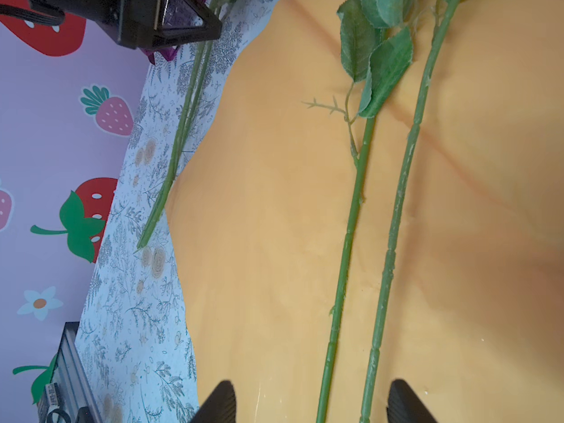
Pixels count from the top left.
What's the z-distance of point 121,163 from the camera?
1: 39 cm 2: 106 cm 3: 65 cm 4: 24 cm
3: 65 cm

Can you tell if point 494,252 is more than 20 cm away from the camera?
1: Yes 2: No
2: No

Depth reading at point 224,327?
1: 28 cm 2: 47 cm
1: 28 cm

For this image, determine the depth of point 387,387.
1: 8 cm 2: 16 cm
2: 16 cm

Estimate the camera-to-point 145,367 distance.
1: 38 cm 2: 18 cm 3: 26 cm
1: 38 cm

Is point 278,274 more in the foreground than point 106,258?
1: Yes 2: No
1: Yes

